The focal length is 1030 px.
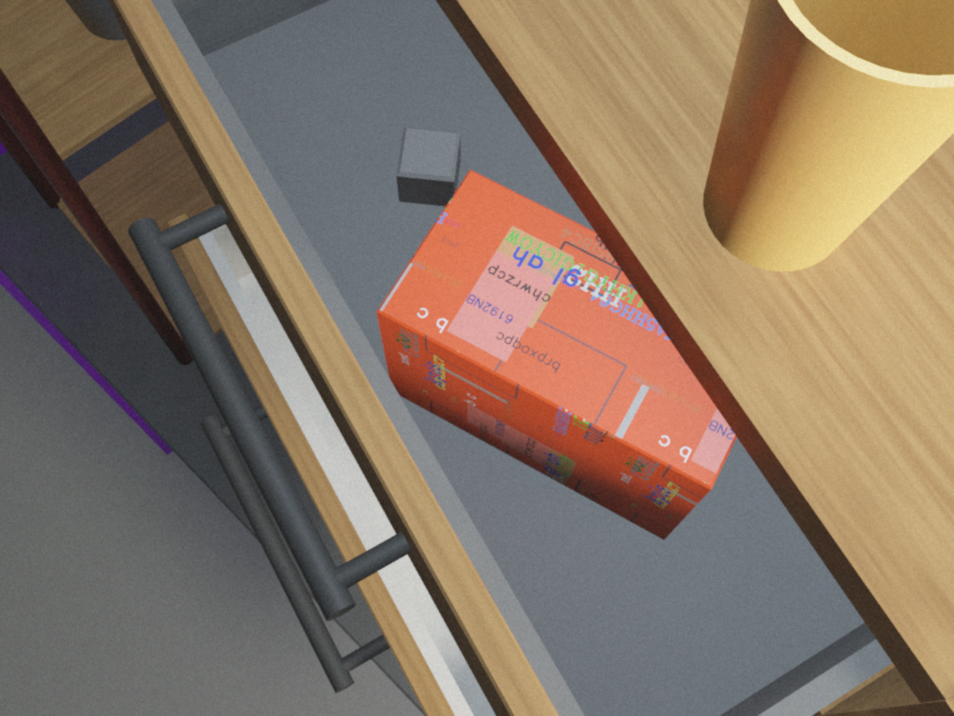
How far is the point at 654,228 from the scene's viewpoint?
1.077 feet

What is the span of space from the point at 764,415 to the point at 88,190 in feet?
2.555

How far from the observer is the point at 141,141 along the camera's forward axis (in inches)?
37.35

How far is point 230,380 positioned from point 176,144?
25.38 inches

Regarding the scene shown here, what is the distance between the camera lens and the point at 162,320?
0.793 metres

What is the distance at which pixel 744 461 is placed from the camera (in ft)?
1.327

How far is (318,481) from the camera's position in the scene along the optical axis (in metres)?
0.527

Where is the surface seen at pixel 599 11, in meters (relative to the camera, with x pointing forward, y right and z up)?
(0.359, 0.043, 0.120)

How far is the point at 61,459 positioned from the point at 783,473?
1.578 meters

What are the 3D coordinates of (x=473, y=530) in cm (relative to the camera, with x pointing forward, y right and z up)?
(32.7, -0.1, -5.4)

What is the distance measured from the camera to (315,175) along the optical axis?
44.8cm

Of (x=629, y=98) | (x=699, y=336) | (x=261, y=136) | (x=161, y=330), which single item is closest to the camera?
(x=699, y=336)

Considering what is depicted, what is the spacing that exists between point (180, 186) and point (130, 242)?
6.8 centimetres

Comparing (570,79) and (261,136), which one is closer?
(570,79)

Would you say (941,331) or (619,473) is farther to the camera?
(619,473)

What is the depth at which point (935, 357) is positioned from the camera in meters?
0.313

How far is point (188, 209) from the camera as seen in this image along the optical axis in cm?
92.4
